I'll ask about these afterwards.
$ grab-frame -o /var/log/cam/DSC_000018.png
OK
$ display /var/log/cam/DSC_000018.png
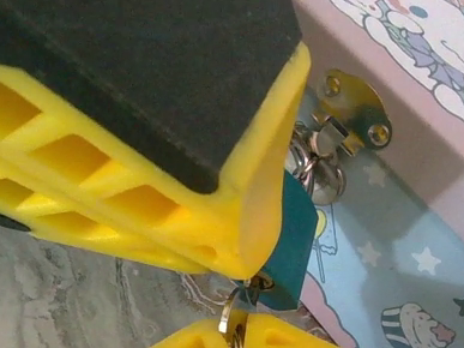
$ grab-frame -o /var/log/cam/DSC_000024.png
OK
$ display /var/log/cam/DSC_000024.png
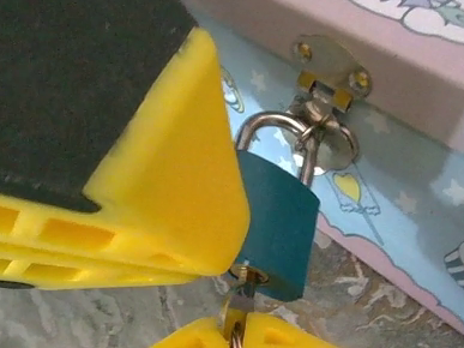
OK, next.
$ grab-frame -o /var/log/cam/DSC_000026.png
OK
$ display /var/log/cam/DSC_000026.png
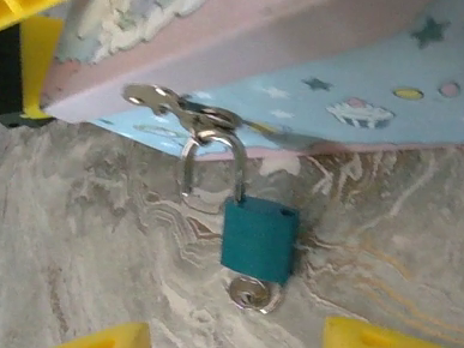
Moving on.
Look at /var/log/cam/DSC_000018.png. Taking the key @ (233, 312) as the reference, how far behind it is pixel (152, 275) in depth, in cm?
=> From the viewpoint, pixel (152, 275) is farther than the key @ (233, 312) by approximately 5cm.
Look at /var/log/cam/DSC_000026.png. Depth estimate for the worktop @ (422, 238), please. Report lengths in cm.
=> The camera's distance to the worktop @ (422, 238) comes out to 13cm.
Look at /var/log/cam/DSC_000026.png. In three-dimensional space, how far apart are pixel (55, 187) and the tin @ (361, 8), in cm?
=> The straight-line distance between pixel (55, 187) and the tin @ (361, 8) is 35cm.
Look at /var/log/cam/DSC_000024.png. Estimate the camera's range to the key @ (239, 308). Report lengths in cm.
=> The camera's distance to the key @ (239, 308) comes out to 9cm.
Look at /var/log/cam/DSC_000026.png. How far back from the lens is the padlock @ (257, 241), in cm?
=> Relative to the camera, the padlock @ (257, 241) sits at a depth of 15cm.
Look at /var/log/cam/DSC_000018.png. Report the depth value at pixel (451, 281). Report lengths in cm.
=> Pixel (451, 281) has a depth from the camera of 10cm.
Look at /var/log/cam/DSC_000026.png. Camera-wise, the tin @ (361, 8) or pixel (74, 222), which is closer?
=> Out of the tin @ (361, 8) and pixel (74, 222), closest to the camera is the tin @ (361, 8).
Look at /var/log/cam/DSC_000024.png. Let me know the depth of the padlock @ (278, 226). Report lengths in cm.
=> The padlock @ (278, 226) appears at a camera distance of 10cm.
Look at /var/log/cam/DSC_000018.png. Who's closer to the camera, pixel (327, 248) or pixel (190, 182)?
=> Of pixel (327, 248) and pixel (190, 182), nearest the camera position is pixel (190, 182).
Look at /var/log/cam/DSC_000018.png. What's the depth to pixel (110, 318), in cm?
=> The image puts pixel (110, 318) at a depth of 12cm.
